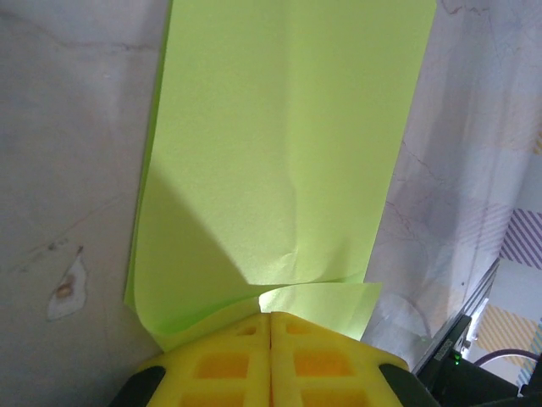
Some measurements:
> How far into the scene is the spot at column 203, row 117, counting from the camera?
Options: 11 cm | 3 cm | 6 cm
6 cm
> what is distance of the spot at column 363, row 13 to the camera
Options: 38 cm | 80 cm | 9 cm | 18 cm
9 cm
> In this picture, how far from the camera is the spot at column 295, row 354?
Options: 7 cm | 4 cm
7 cm
